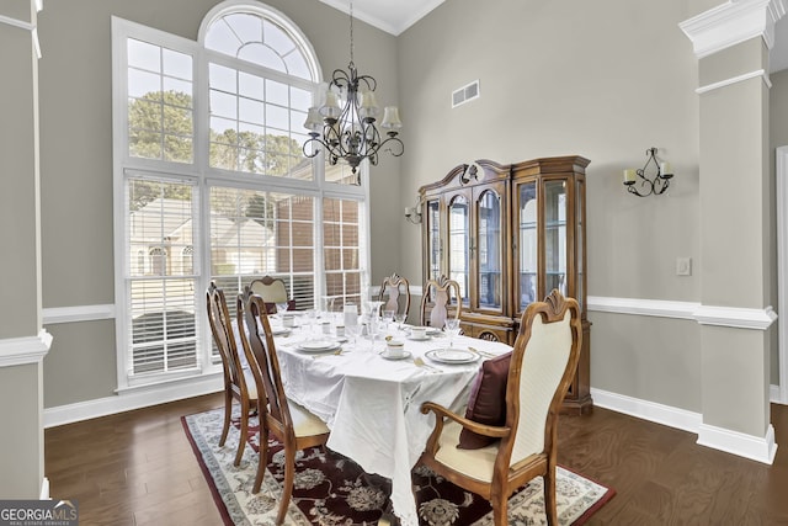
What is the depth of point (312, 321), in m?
2.96
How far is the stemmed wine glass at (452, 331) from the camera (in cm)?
217.4
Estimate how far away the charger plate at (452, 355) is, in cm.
202.0
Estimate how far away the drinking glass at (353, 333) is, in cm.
248.2
